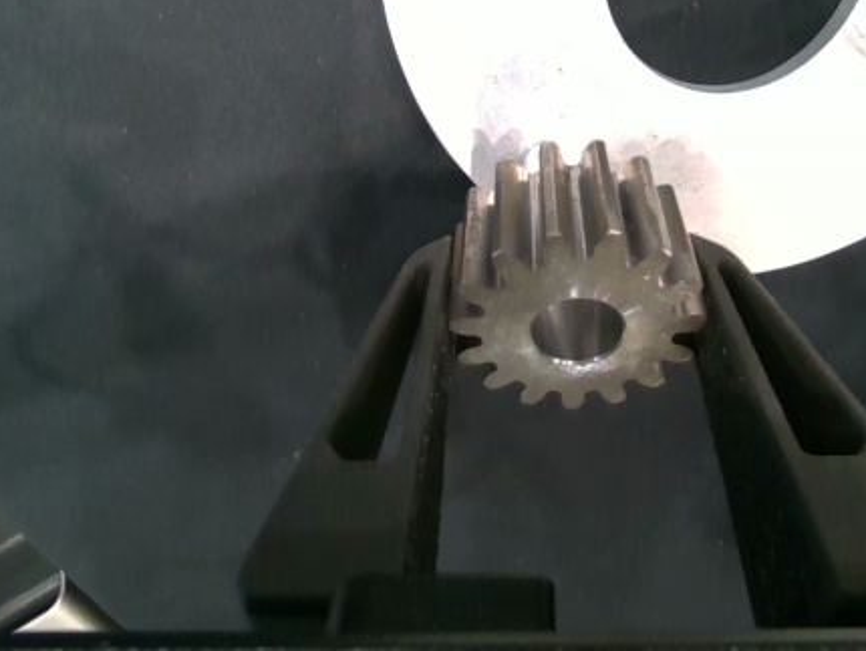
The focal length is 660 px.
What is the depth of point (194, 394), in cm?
19.0
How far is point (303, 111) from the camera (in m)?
0.15
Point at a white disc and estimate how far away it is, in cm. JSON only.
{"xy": [804, 154], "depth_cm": 14.1}
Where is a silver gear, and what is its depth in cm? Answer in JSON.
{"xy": [581, 285], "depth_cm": 9.8}
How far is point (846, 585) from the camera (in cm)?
6.2
